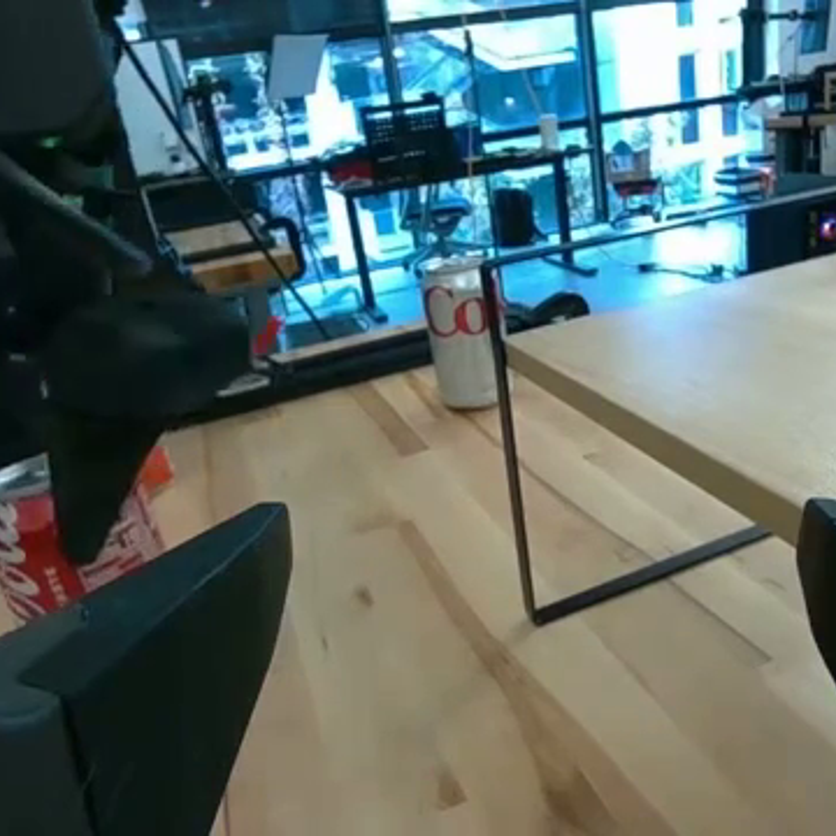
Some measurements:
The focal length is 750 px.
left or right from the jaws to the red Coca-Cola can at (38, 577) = left
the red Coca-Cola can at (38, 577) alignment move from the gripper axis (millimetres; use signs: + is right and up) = [-196, -113]
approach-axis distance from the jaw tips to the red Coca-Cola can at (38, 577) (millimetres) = 164
